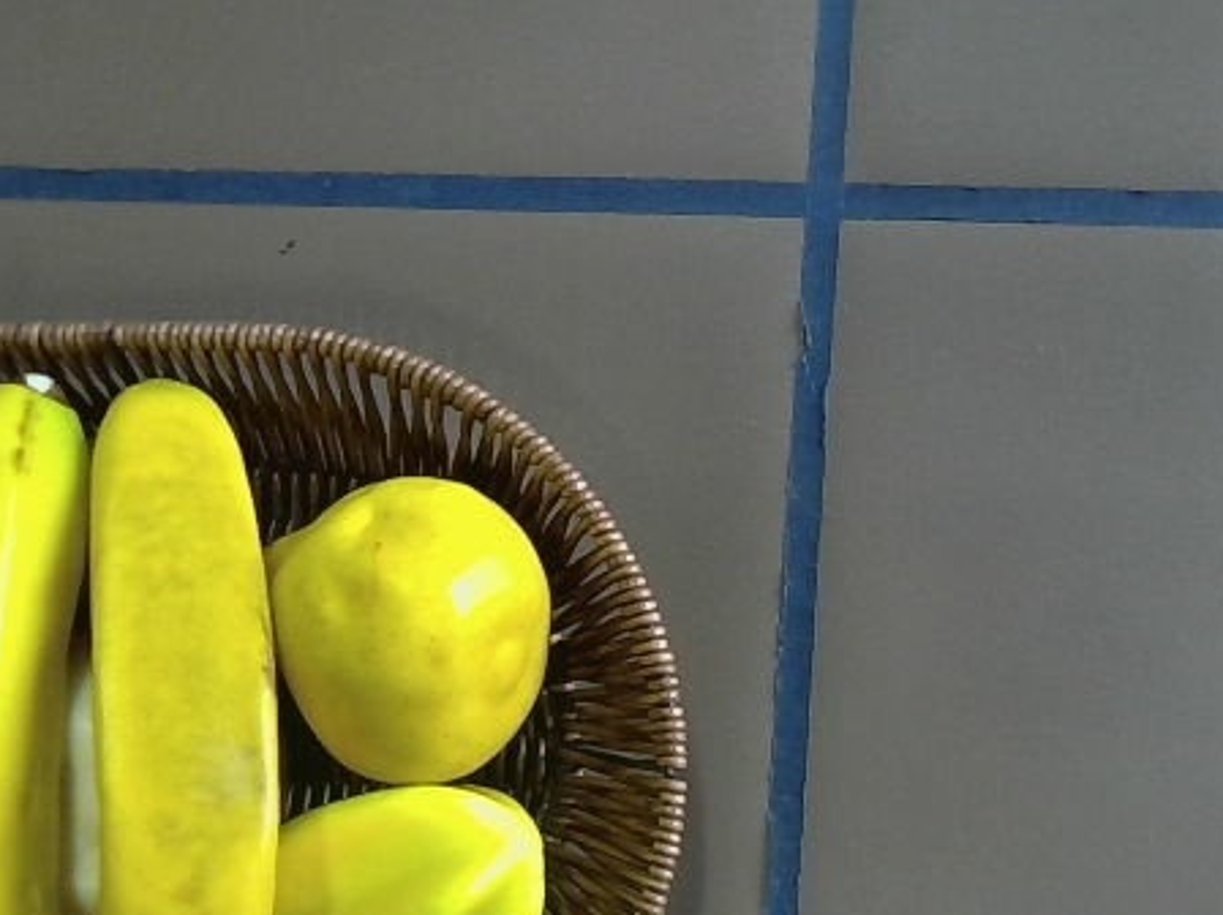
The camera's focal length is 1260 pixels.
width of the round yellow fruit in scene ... 2.6 inches.
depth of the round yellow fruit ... 11.4 inches.
